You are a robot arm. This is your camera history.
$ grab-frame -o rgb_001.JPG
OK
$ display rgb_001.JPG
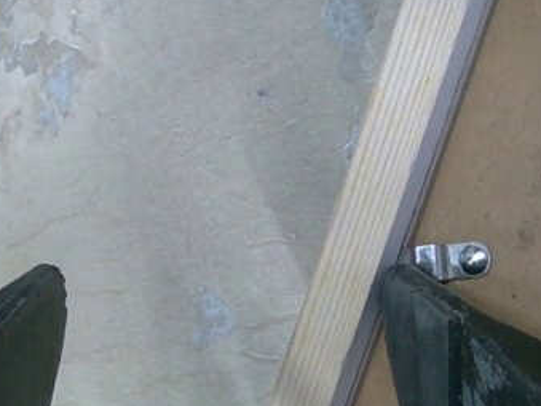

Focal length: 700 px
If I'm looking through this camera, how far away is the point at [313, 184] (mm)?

182

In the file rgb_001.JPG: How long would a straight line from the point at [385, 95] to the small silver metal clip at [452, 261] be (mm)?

38

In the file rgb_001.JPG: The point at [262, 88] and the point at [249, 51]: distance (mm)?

12

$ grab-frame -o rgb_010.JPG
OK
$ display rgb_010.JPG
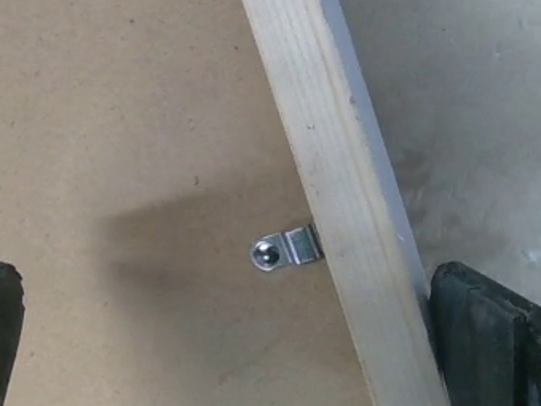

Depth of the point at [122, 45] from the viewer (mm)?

162

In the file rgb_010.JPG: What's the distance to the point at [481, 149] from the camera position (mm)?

181

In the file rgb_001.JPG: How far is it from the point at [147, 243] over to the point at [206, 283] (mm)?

28

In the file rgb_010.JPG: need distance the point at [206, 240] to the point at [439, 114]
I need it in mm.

68

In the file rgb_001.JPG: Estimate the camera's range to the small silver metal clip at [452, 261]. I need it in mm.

148

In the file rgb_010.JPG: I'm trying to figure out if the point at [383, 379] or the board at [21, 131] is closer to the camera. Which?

point at [383, 379]

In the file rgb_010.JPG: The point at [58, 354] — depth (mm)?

181

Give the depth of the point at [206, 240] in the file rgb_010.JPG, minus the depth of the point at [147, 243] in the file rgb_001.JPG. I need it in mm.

-51

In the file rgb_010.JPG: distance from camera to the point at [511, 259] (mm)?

184

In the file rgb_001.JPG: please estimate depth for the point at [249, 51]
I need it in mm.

197

